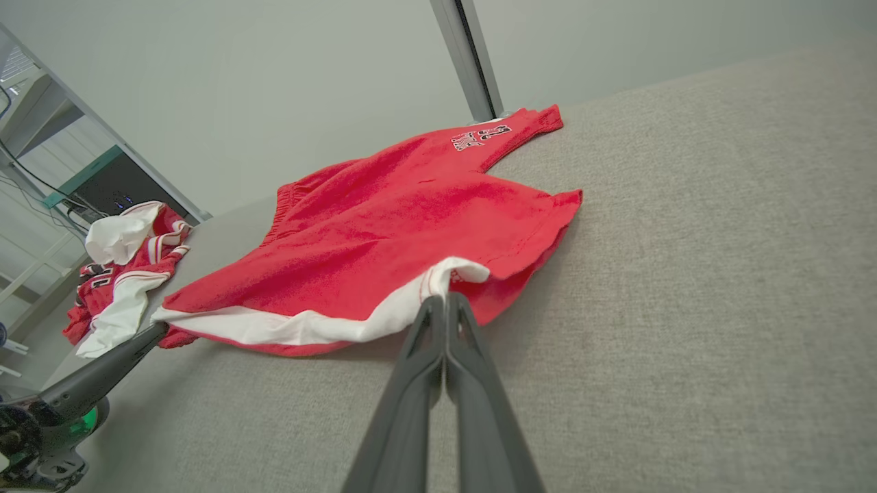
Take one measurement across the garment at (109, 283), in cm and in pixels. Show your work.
True span ≈ 25.1 cm
Opposite edges: (72, 343), (162, 202)
Span in pixels = √((162 − 72)² + (343 − 202)²) = 167 px
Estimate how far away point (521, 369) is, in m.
0.159
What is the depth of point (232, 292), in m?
0.243
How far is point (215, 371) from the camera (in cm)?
25.6
